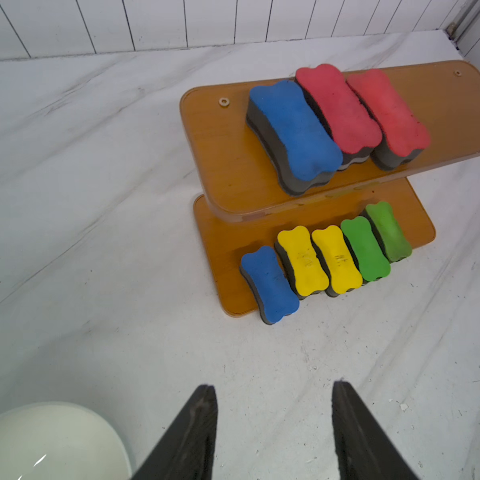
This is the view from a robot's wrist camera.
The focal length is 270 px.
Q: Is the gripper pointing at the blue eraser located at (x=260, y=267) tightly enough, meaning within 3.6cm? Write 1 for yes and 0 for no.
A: 0
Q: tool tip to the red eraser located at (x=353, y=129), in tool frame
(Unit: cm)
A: 5.7 to the right / 7.0 up / 12.6 forward
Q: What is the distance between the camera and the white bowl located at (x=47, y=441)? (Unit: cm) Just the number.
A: 21.3
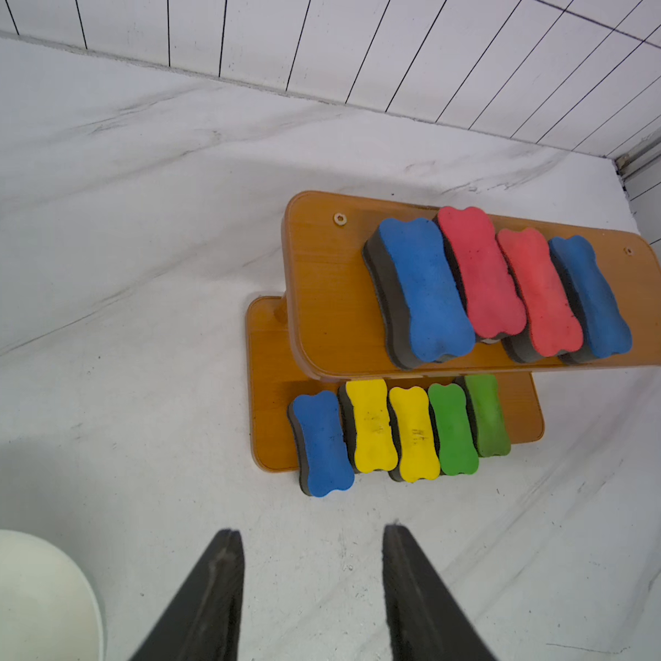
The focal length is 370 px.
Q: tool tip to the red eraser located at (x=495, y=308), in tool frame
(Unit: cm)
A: 9.8 to the right / 1.2 up / 11.2 forward
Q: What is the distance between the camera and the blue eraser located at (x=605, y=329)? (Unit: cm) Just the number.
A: 21.0
